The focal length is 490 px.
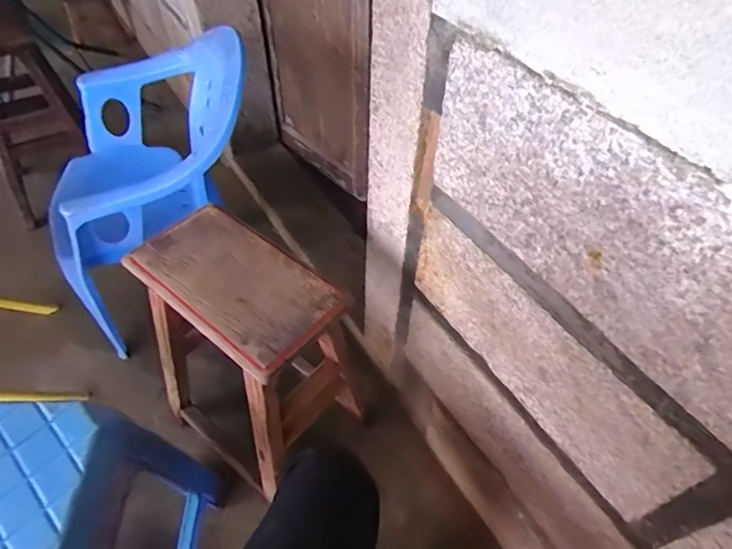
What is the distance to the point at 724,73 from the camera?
12.07 inches

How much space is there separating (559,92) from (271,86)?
1.301 m

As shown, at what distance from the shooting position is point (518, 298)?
0.576 metres

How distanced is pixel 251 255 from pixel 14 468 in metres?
0.388

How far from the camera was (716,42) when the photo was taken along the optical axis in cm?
30.2

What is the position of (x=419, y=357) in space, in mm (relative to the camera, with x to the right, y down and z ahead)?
(101, 155, 908)

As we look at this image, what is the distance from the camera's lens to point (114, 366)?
1209 millimetres

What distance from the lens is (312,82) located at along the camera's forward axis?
1.513 meters

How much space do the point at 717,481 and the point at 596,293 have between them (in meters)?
0.199

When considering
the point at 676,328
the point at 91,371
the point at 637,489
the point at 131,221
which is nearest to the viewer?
the point at 676,328

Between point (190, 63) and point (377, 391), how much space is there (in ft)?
2.811

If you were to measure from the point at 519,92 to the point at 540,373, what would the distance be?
339 millimetres

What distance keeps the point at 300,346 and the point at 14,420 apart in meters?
0.362

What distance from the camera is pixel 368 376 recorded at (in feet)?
3.668

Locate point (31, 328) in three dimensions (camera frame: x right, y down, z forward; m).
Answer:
(-0.824, 0.134, 1.200)

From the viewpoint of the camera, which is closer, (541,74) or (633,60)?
(633,60)

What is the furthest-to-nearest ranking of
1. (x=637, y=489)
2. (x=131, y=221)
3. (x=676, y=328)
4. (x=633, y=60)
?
(x=131, y=221), (x=637, y=489), (x=676, y=328), (x=633, y=60)

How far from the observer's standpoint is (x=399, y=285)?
0.870 metres

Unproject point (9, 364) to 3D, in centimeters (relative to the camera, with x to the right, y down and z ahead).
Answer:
(-83.9, 21.3, 114.4)

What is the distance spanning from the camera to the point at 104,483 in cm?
60.4

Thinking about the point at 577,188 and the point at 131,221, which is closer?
the point at 577,188

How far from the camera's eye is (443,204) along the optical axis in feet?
2.068
